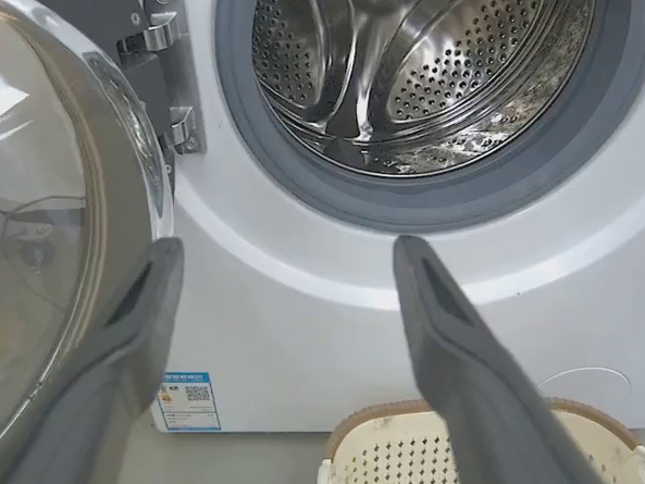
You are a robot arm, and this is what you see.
how far away is pixel [122, 13] from the camera in this shot
A rough figure will do.
I'd estimate 326 mm.

Of pixel [177, 44] and pixel [267, 385], which one is farther from the camera?
Pixel [267, 385] is further away.

which of pixel [386, 424] and pixel [386, 38] does the camera see from farther away
Pixel [386, 38] is the more distant one.

